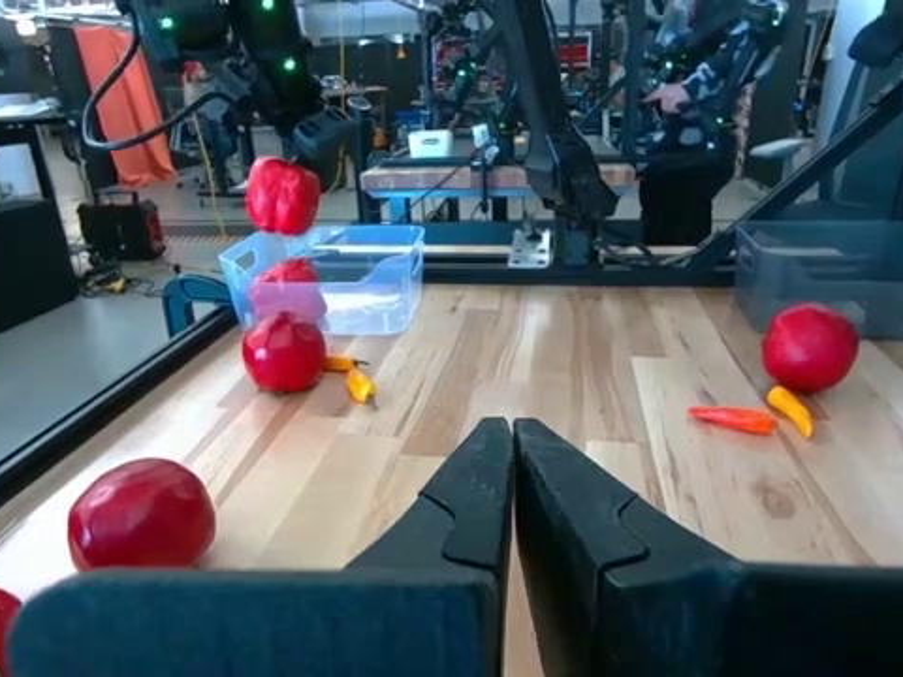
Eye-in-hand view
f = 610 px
Dragging the red tomato near (x=143, y=519) to the left in the image: away from the centre or toward the centre? Answer: away from the centre
Is the gripper's horizontal pixel coordinate larger or smaller than the small red pepper near (x=753, y=422)'s, when x is measured from the right edge of the camera image? Answer: larger
With the photo rotated by two full turns, is the small red pepper near (x=753, y=422) to the right or left of the red tomato near (x=143, y=519)? Answer: right
